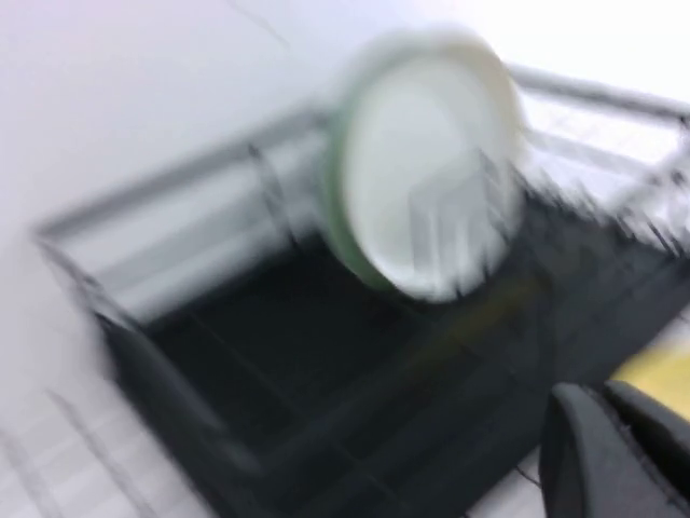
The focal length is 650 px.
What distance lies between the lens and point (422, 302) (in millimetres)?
530

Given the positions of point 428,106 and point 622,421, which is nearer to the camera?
point 622,421

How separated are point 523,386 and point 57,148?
1.189 ft

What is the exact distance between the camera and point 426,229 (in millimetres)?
525

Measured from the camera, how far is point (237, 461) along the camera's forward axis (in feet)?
1.147

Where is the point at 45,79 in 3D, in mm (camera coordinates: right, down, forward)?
(-203, -125, 445)

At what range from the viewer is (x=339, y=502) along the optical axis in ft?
1.237

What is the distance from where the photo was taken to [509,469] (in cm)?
39.1

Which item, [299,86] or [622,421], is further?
[299,86]

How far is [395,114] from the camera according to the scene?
0.484 m

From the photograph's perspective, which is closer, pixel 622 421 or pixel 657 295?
pixel 622 421

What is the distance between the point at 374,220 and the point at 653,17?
0.592 meters

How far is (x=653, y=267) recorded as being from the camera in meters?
0.528

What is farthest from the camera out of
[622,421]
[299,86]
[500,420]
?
[299,86]

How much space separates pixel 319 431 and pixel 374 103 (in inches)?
9.14

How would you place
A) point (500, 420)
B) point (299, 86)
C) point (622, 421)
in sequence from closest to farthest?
point (622, 421)
point (500, 420)
point (299, 86)

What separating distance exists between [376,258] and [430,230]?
2.34 inches

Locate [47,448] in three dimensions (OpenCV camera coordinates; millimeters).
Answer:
(-211, 129, 466)

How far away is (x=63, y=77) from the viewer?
0.452m

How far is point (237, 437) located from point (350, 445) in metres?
0.077

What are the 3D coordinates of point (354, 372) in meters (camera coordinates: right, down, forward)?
(0.005, 0.078, 0.474)

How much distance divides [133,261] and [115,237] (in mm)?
28

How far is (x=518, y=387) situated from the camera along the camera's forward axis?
1.428 feet
